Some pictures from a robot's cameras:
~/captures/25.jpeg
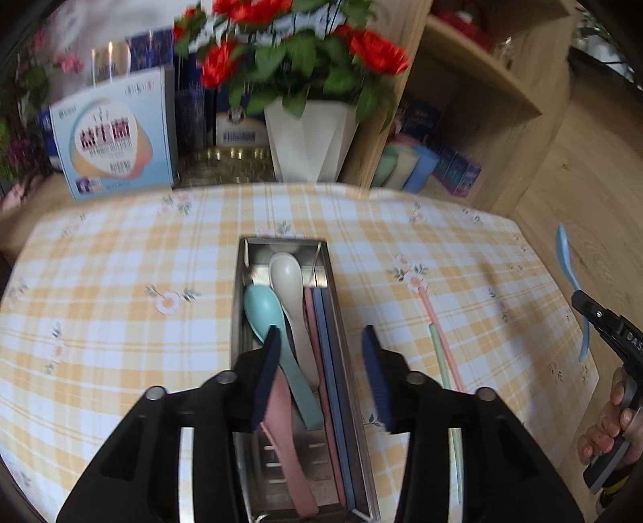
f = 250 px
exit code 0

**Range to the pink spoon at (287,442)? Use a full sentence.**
The distance from the camera to the pink spoon at (287,442) is 0.156 m.

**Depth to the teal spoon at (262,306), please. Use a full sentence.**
The teal spoon at (262,306) appears at a camera distance of 0.233 m.

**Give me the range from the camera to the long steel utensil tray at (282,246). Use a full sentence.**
The distance from the camera to the long steel utensil tray at (282,246) comes out to 0.271 m.

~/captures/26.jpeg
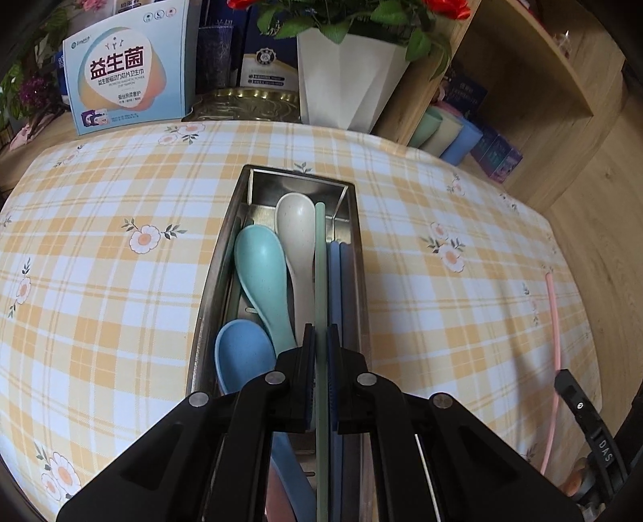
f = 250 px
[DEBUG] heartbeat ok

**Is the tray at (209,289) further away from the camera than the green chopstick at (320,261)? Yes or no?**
no

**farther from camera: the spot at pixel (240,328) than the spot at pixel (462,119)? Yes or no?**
no

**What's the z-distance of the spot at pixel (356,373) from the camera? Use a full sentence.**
The camera is separated from the spot at pixel (356,373) by 0.088 m.

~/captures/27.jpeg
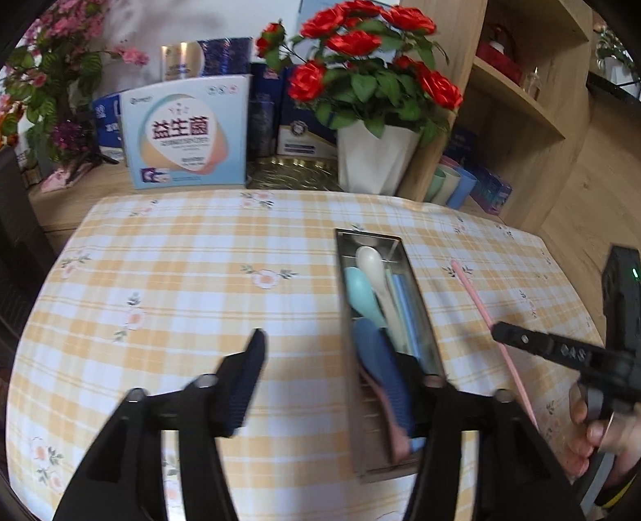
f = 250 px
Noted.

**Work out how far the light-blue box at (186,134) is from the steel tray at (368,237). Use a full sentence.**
The vector from the light-blue box at (186,134) to the steel tray at (368,237) has a length of 0.398 m.

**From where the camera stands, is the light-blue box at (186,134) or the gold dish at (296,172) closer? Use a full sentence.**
From the camera's viewpoint, the closer of the light-blue box at (186,134) and the gold dish at (296,172) is the light-blue box.

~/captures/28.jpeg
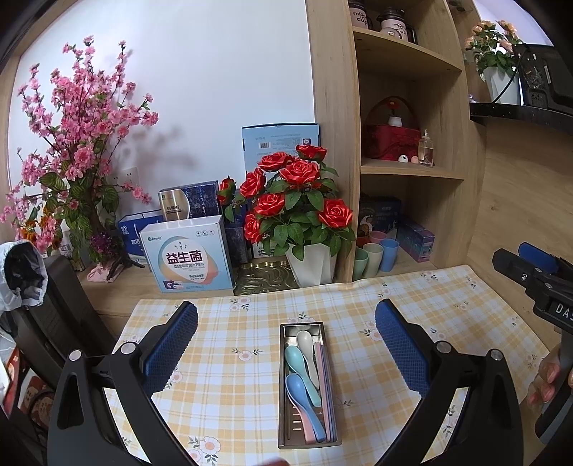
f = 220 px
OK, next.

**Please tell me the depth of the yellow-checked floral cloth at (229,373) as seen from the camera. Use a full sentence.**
Measured from the camera, the yellow-checked floral cloth at (229,373) is 0.391 m away.

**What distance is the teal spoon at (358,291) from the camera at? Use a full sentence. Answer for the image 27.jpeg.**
The depth at the teal spoon at (358,291) is 0.289 m.

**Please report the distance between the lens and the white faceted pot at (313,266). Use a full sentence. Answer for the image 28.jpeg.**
Relative to the camera, the white faceted pot at (313,266) sits at a depth of 0.602 m.

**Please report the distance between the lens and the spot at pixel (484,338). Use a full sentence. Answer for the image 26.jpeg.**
The spot at pixel (484,338) has a depth from the camera of 0.206 m.

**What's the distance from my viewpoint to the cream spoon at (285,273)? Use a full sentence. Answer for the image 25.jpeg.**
The cream spoon at (285,273) has a depth from the camera of 0.263 m.

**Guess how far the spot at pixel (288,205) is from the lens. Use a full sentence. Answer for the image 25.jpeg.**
Looking through the camera, the spot at pixel (288,205) is about 0.370 m away.

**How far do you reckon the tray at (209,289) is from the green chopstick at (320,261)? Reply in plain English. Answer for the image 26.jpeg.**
Straight-line distance, the tray at (209,289) to the green chopstick at (320,261): 0.069 m.

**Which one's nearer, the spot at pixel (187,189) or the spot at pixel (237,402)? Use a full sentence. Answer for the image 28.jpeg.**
Measured from the camera, the closer of the spot at pixel (187,189) and the spot at pixel (237,402) is the spot at pixel (237,402).

